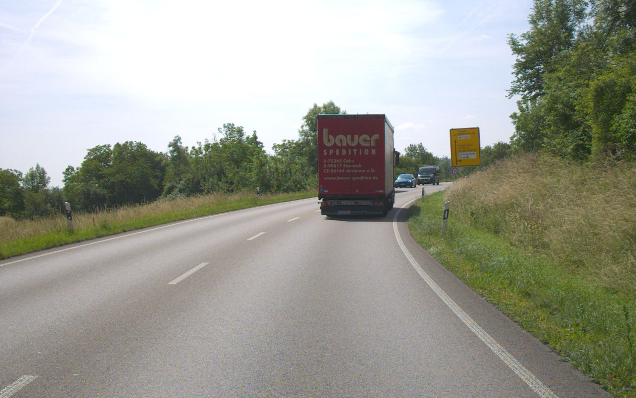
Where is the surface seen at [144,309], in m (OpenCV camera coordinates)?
(-2.00, 1.33, 13.27)

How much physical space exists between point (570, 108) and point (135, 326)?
25601 millimetres

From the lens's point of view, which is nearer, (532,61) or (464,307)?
(464,307)

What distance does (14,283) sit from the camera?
55.4 feet

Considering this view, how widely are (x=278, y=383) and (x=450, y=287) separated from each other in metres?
7.98

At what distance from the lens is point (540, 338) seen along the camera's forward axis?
36.7 feet

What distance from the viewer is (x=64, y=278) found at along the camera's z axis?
692 inches

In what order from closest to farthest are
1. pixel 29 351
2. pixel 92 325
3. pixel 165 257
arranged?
pixel 29 351 → pixel 92 325 → pixel 165 257

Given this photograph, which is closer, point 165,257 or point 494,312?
point 494,312

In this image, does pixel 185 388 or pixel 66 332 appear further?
pixel 66 332

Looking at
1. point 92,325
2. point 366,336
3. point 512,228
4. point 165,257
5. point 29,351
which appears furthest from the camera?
point 512,228

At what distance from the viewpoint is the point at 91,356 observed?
388 inches

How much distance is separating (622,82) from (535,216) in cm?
407

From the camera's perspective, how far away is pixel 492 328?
11.9m

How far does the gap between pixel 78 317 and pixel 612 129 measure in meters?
20.3

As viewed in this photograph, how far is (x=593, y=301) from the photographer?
1364 cm

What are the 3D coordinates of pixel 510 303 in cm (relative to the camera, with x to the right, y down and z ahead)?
(244, 135, 1419)

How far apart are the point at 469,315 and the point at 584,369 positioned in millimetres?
3776

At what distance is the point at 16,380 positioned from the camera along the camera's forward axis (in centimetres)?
857

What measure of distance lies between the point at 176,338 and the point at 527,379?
3635mm

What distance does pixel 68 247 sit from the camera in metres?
25.7

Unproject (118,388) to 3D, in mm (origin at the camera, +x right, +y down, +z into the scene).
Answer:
(-1452, 1414, 8366)

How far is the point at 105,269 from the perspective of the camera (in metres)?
19.3
